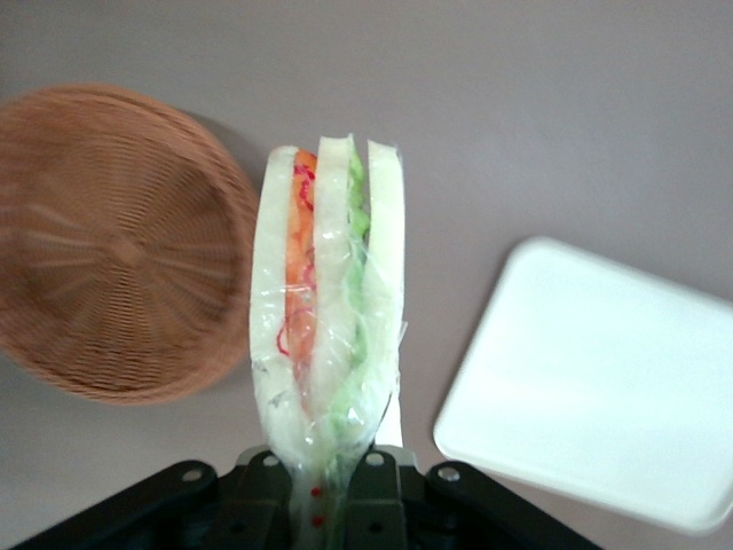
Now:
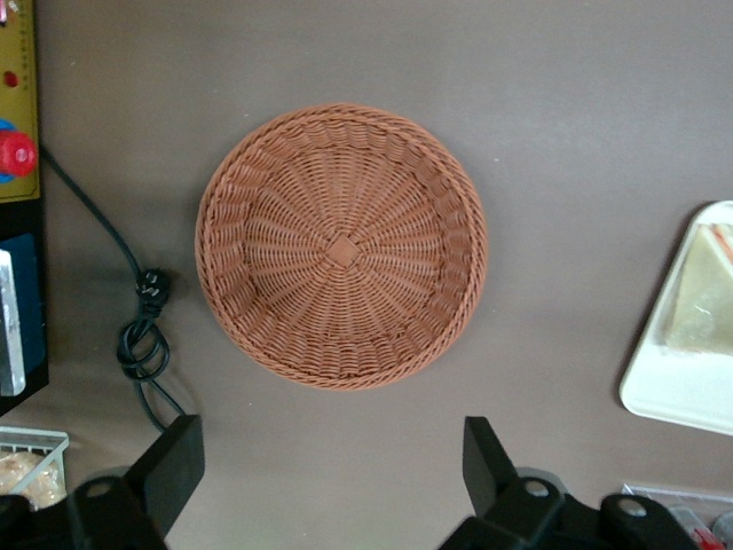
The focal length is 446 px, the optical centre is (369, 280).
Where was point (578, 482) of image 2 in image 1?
hidden
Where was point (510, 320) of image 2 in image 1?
hidden
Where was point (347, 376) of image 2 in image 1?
[119, 389]
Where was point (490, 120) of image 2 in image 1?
[294, 124]
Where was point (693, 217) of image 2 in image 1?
[513, 251]
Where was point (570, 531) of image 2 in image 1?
on the gripper
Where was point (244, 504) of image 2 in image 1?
[26, 519]
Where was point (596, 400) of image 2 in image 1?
[411, 436]
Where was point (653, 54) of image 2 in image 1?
[470, 72]
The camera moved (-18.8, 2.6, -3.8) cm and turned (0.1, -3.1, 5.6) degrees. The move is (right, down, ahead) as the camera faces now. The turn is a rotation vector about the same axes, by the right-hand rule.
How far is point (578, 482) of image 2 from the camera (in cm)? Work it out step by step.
In image 1: hidden, so can't triangulate
Depth ~ 58.1 cm
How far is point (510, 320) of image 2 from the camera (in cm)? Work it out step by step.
In image 1: hidden, so can't triangulate
Depth ~ 51.9 cm
